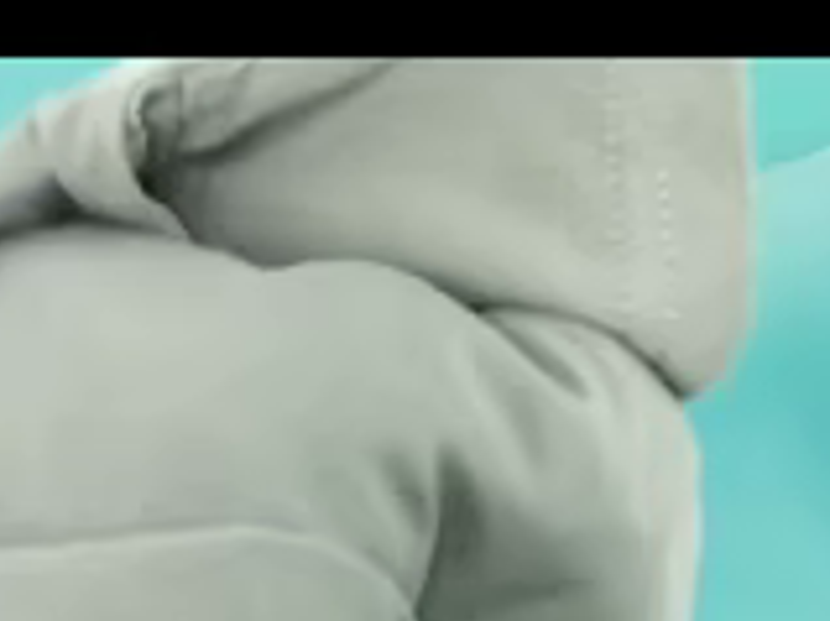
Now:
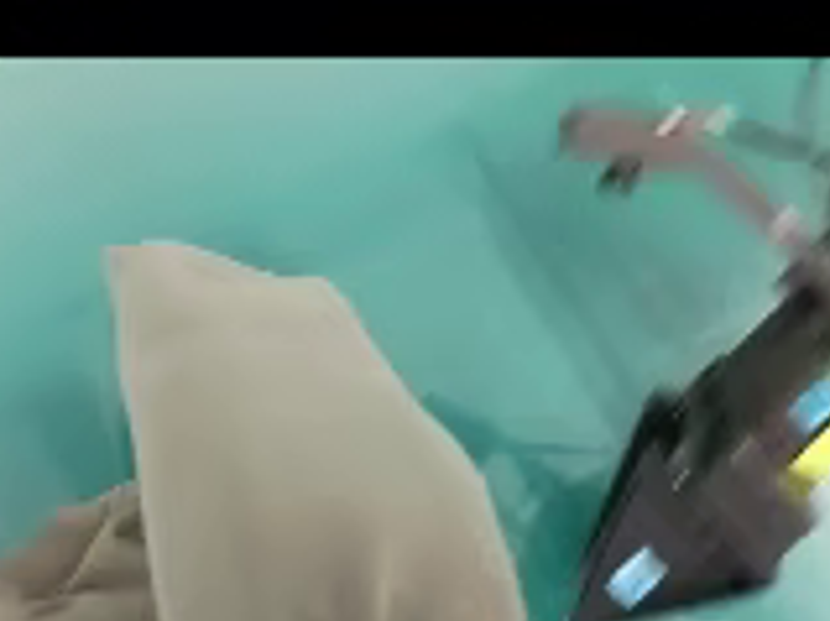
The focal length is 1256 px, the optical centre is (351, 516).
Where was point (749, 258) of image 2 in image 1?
out of view
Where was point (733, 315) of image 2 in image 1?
out of view
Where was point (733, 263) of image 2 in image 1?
out of view
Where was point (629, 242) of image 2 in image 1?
out of view
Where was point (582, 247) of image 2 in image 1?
out of view
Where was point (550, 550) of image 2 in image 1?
out of view
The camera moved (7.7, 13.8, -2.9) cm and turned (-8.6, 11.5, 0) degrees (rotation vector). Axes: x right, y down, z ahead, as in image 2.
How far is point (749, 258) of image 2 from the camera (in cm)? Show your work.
In image 1: out of view, so can't triangulate
Estimated depth ≈ 65.7 cm
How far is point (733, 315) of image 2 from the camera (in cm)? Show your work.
In image 1: out of view, so can't triangulate
Estimated depth ≈ 64.2 cm
